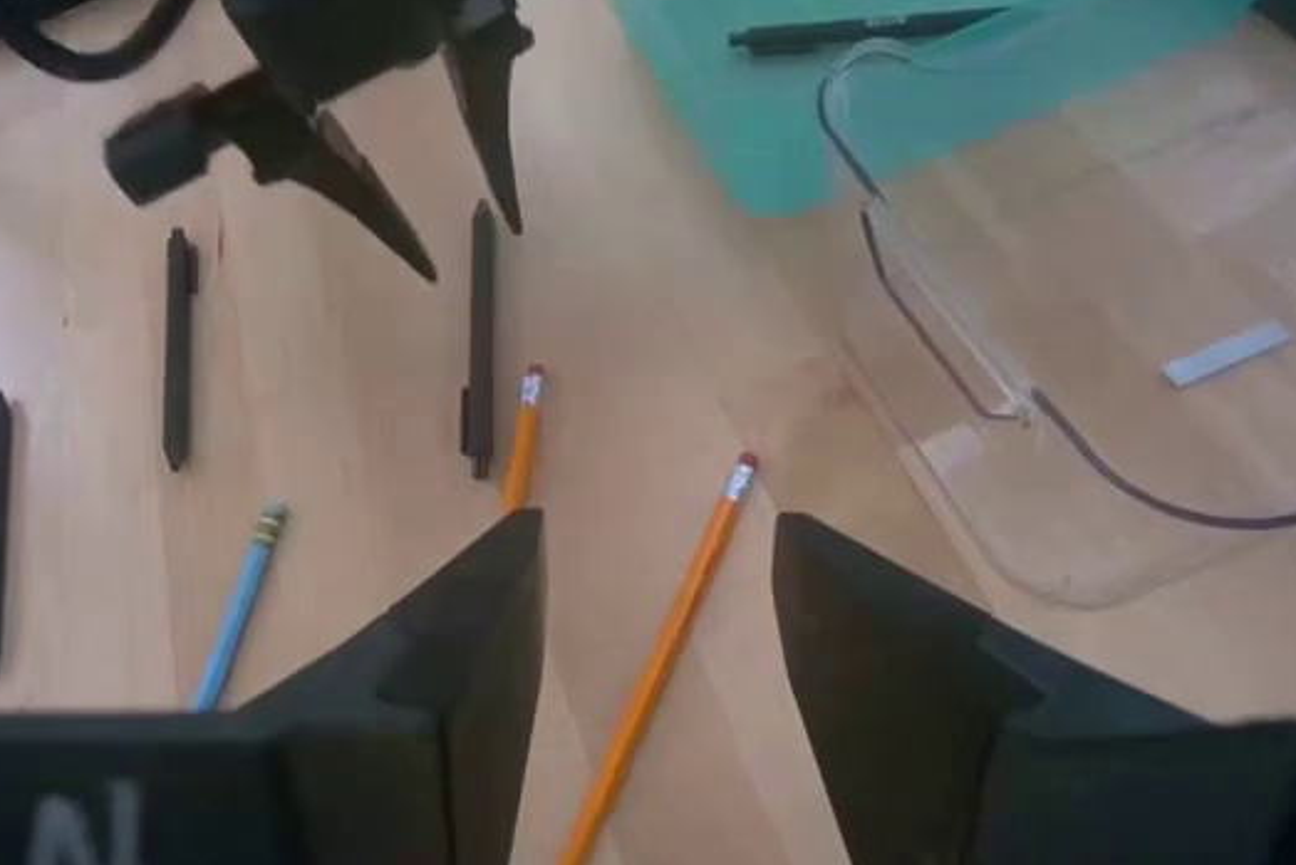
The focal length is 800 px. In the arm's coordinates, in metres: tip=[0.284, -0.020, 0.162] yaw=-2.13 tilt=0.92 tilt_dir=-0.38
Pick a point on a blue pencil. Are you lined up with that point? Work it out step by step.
Blue pencil: pixel (273, 516)
Going straight down, the gripper lands at: (746, 759)
Error right in the picture ≈ -0.179 m
Error up in the picture ≈ 0.096 m
Picture right, in the arm's axes = (cos(yaw), sin(yaw)) = (cos(-2.13), sin(-2.13)) = (-0.531, -0.848)
Picture up, in the arm's axes = (-sin(yaw), cos(yaw)) = (0.848, -0.531)
Move = error right · picture right + error up · picture up = -0.179 · (-0.531, -0.848) + 0.096 · (0.848, -0.531) = (0.176, 0.101) m
Target = tip + move = (0.284, -0.020) + (0.176, 0.101) = (0.460, 0.081) m
Length of the move = √(0.176² + 0.101²) = 0.203 m
Lined up (within 0.02 m)? 0.203 ≥ 0.02, so no
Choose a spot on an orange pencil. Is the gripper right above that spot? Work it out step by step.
Orange pencil: pixel (712, 546)
Going straight down, the gripper lands at: (746, 759)
Error right in the picture ≈ -0.005 m
Error up in the picture ≈ 0.070 m
Picture right, in the arm's axes = (cos(yaw), sin(yaw)) = (cos(-2.13), sin(-2.13)) = (-0.531, -0.848)
Picture up, in the arm's axes = (-sin(yaw), cos(yaw)) = (0.848, -0.531)
Move = error right · picture right + error up · picture up = -0.005 · (-0.531, -0.848) + 0.070 · (0.848, -0.531) = (0.062, -0.033) m
Target = tip + move = (0.284, -0.020) + (0.062, -0.033) = (0.346, -0.053) m
Length of the move = √(0.062² + (-0.033)²) = 0.070 m
Lined up (within 0.02 m)? 0.070 ≥ 0.02, so no
